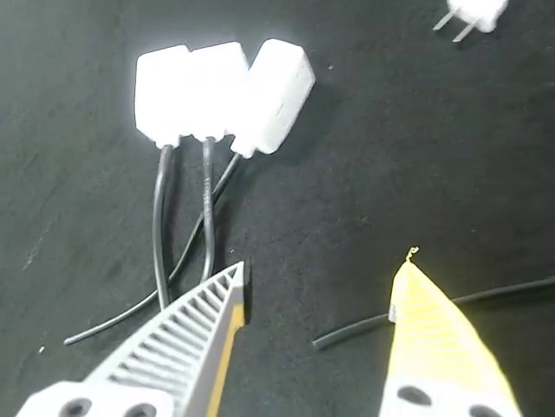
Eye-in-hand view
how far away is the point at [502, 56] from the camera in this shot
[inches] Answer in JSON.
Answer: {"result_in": 7.6}
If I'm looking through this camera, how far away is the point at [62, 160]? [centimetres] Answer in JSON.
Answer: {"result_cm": 23.8}
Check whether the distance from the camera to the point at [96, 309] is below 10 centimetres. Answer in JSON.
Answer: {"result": false}
